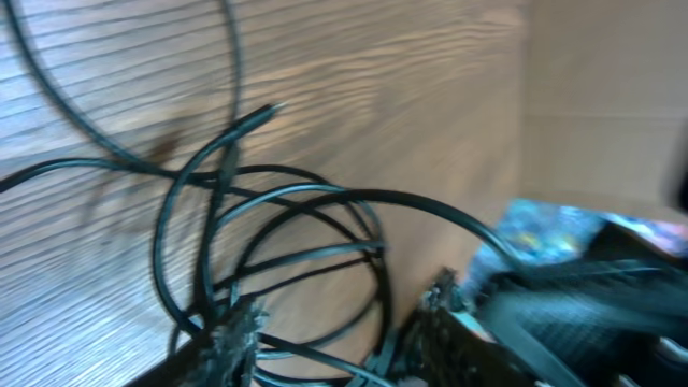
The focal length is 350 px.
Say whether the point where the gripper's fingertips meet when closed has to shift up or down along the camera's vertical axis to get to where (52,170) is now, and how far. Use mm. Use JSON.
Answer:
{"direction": "up", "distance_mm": 45}

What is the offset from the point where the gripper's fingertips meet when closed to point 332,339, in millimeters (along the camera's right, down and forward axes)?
(-12, 123, 281)

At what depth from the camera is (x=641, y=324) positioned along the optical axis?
0.406 ft

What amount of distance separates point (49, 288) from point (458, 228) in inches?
21.43

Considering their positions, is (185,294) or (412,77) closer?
(185,294)

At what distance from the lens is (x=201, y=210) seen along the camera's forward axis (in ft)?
0.775

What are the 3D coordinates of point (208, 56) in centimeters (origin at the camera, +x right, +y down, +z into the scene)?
(-8.8, -8.8, 22.2)

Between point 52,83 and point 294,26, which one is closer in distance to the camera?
point 52,83

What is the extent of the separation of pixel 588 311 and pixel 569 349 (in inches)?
0.85

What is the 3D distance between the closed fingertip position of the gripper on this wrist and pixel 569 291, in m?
0.083

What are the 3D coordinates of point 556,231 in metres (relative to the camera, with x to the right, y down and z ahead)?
(0.532, 0.095, 0.874)

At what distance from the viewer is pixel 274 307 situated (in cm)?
30.3

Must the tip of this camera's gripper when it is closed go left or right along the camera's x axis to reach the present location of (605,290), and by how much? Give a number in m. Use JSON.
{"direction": "right", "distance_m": 0.094}

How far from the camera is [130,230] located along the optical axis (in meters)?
0.204

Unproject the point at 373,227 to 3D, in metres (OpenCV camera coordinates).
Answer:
(0.032, 0.038, 0.399)

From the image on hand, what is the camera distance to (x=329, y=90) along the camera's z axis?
31.1cm

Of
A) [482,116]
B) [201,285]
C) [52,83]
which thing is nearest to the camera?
[52,83]

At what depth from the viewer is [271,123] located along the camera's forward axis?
0.268m

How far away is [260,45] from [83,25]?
107 mm

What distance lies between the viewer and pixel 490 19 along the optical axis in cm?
56.3

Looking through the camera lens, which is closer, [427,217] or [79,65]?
[79,65]

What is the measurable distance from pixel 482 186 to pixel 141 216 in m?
0.593

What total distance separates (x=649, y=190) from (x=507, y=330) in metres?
0.803

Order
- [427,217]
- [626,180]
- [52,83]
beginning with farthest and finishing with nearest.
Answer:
[626,180] → [427,217] → [52,83]

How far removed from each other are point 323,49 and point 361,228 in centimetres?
18.5

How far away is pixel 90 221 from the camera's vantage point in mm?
188

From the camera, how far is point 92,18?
0.174 m
